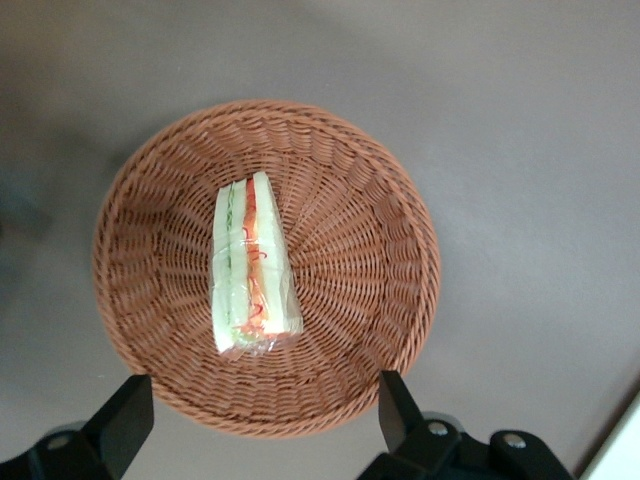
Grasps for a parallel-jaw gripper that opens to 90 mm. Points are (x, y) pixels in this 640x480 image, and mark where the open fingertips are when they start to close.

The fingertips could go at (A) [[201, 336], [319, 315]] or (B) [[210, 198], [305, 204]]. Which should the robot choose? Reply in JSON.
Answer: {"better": "A", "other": "slips"}

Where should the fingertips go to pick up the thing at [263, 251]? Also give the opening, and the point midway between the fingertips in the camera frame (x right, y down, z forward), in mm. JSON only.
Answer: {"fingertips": [[191, 299], [307, 283]], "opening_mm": 84, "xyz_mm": [-53, 33, 277]}

